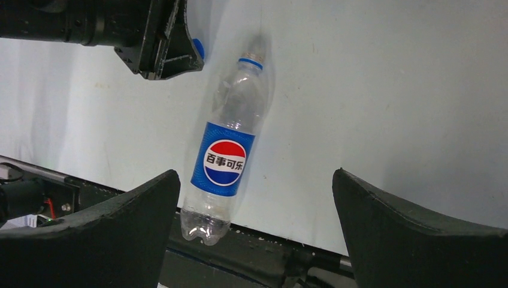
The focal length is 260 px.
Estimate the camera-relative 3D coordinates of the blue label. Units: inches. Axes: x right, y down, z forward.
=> (-1.3, 0.0, 11.3)
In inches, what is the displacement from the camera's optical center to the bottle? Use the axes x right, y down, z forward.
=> (-0.8, -2.3, 12.7)
